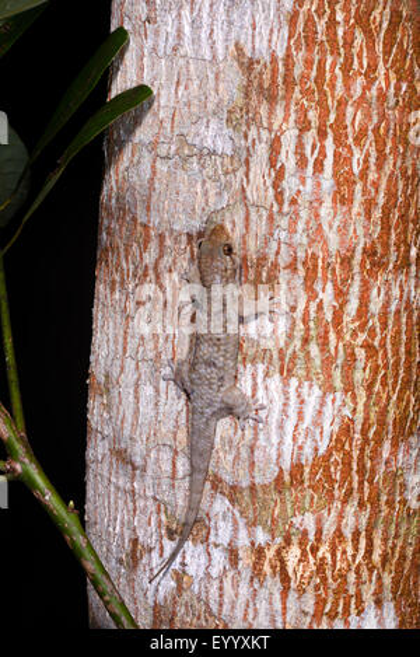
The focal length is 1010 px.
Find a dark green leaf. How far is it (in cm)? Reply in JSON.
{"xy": [81, 87], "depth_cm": 37.4}
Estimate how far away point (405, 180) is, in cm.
36.7
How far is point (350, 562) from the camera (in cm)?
38.1
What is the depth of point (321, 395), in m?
0.37
